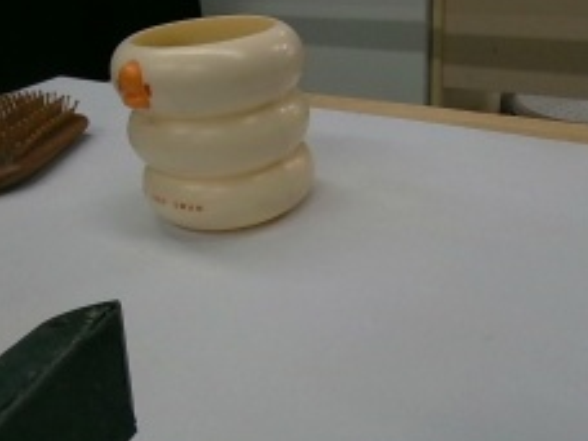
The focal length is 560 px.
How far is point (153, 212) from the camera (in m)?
0.350
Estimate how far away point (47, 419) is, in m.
0.069
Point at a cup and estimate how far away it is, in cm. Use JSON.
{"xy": [207, 70], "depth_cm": 26.6}
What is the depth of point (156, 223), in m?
0.338
